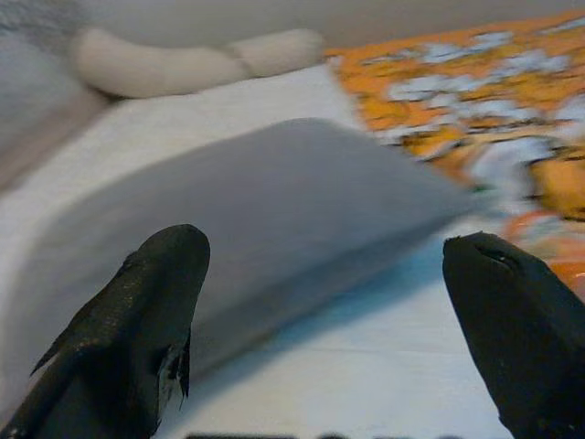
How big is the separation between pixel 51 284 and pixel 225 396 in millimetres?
166

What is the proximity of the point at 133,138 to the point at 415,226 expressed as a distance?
76.8 centimetres

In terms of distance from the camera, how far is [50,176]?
0.786 metres

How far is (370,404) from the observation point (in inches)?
12.13

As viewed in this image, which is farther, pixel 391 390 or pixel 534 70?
pixel 534 70

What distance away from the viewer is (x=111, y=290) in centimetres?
6.9

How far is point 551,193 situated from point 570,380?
44.4 centimetres

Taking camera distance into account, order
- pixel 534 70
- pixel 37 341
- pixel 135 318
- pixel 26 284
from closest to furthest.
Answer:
1. pixel 135 318
2. pixel 37 341
3. pixel 26 284
4. pixel 534 70

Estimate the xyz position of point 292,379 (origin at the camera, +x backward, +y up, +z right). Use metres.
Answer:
(-0.330, -0.138, -0.002)

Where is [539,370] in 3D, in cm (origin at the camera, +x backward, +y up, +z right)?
(-6.5, -2.6, 4.3)

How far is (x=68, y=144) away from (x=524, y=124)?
992 mm

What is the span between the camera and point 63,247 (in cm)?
29.1

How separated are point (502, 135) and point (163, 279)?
0.512m

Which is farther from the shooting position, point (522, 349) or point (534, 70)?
point (534, 70)

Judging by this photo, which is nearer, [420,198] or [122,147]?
[420,198]

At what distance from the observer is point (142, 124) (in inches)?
37.62

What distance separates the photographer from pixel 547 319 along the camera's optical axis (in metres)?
0.064

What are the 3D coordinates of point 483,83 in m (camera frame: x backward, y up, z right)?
(-0.796, 0.296, 0.403)

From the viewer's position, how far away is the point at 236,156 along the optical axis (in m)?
0.356

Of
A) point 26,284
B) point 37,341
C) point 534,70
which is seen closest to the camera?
point 37,341

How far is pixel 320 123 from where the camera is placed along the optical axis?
0.418m

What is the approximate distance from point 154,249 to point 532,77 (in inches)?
36.80

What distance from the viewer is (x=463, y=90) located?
2.564 ft
